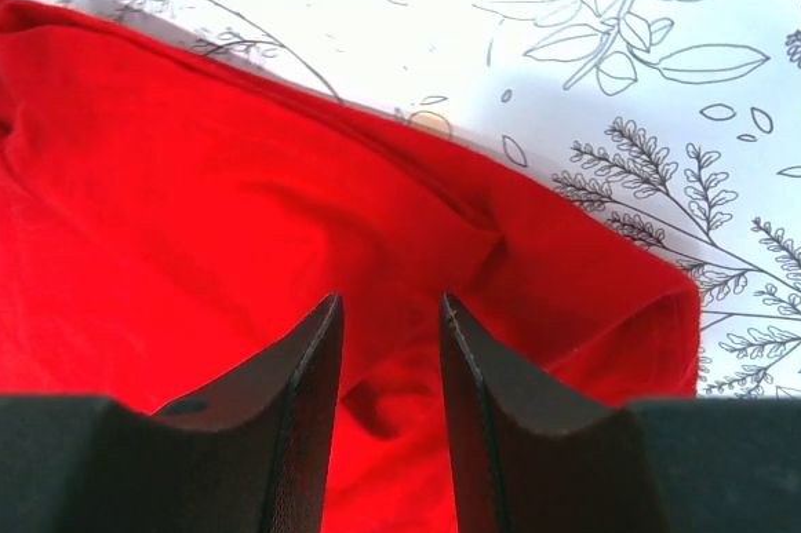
How should I move, left or right, to get my gripper in line with the red cloth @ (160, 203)?
Left!
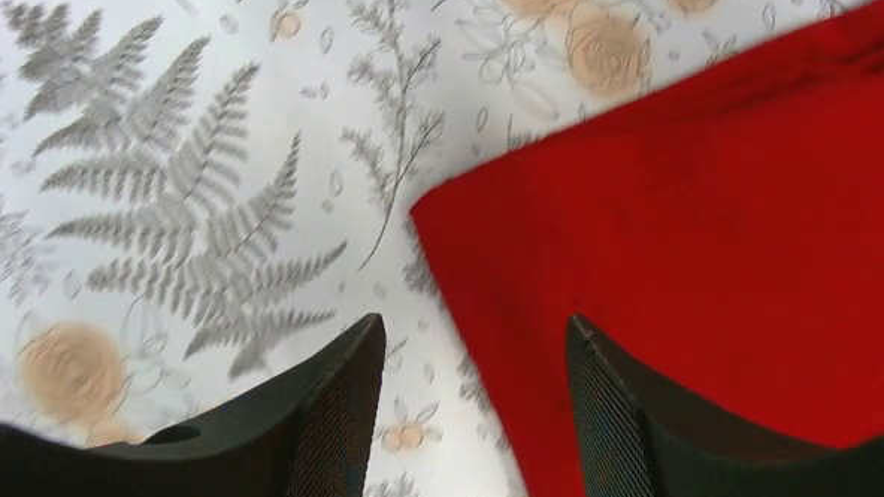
How should I move, left or right, to get my gripper in line with the floral table cover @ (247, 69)?
Left!
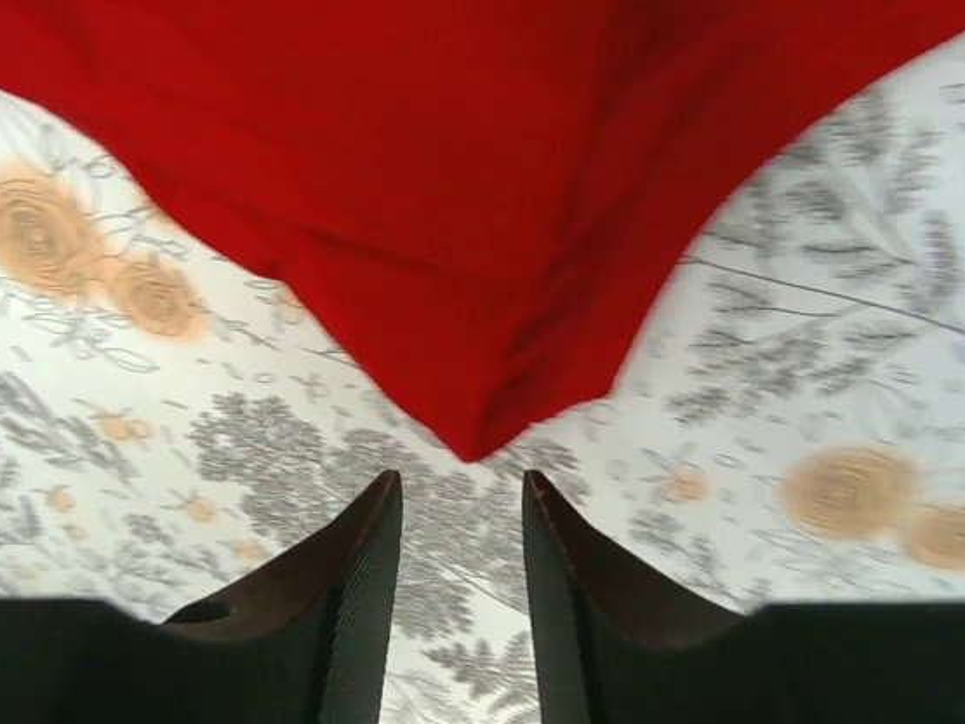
How should I move, left or right, to get my gripper in line with the floral table cover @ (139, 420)?
Left!
